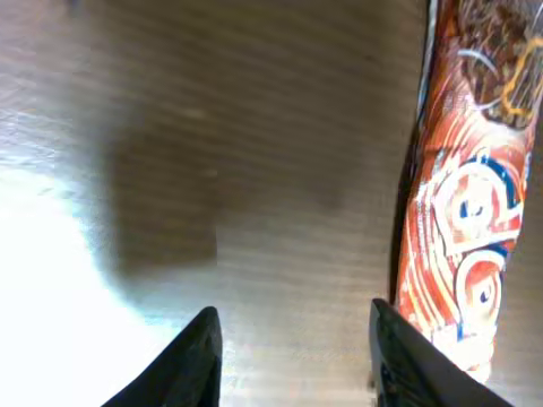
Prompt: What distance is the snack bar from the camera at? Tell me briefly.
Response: Depth: 4.8 inches.

